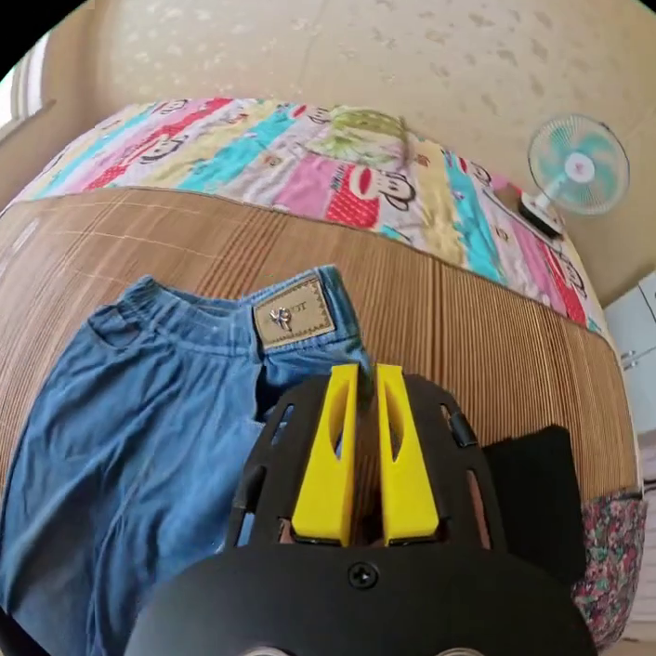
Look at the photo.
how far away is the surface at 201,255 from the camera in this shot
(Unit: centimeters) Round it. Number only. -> 37
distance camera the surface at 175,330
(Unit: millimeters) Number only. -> 284
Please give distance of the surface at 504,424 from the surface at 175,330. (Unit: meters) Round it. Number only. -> 0.45
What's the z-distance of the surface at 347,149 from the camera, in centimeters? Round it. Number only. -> 64
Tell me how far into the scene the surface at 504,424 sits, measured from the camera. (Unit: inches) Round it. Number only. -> 12
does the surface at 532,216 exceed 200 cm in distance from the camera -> No
